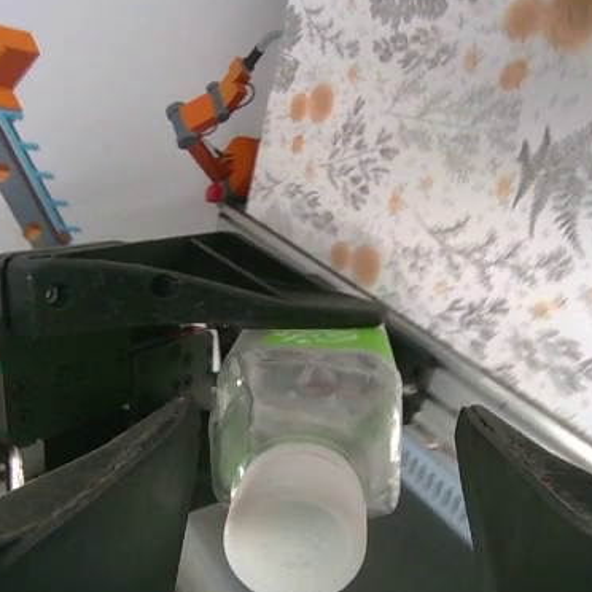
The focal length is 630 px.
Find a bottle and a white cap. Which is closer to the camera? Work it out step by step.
Bottle: pixel (307, 400), depth ≈ 16.5 cm
White cap: pixel (296, 514), depth ≈ 13.5 cm
Depths: 13.5 < 16.5
Answer: white cap
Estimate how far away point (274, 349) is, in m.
0.189
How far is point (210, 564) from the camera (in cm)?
87.9
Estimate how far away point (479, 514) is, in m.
0.126
